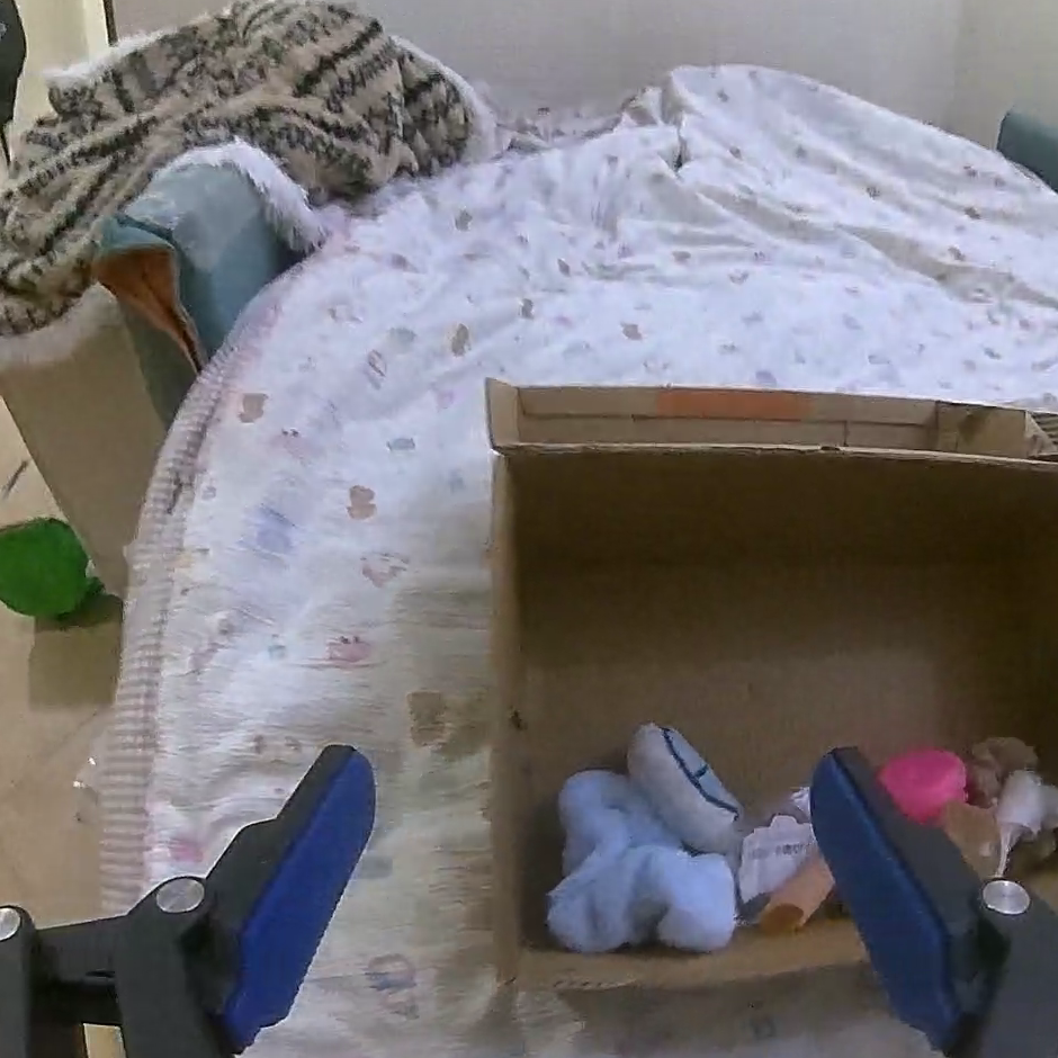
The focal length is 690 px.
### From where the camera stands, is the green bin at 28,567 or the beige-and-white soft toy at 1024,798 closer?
the beige-and-white soft toy

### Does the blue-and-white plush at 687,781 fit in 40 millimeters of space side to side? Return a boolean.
true

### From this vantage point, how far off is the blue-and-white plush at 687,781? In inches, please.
about 10.4 inches

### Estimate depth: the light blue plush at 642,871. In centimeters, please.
about 22.8 centimeters

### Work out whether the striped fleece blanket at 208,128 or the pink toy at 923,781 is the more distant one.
the striped fleece blanket

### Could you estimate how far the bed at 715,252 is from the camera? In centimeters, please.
about 77.7 centimeters

